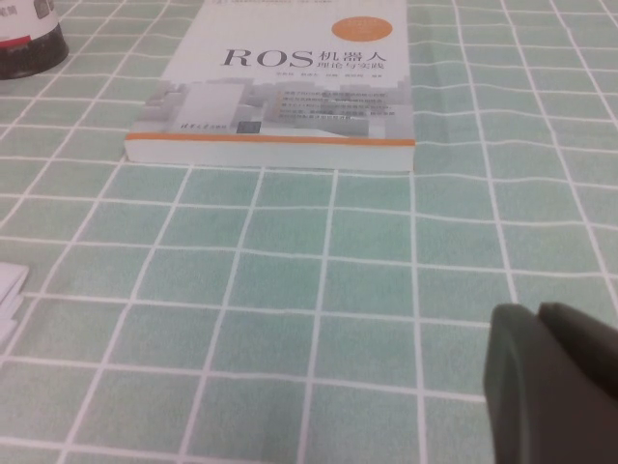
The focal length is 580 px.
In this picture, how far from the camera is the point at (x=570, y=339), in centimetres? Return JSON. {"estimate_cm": 9.7}
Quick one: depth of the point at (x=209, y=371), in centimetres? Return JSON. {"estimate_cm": 26.4}
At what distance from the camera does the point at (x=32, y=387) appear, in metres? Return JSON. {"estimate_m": 0.261}
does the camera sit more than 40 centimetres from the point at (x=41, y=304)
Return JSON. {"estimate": false}
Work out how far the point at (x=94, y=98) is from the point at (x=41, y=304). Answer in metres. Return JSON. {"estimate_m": 0.221}
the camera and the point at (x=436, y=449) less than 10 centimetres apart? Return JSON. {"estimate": false}
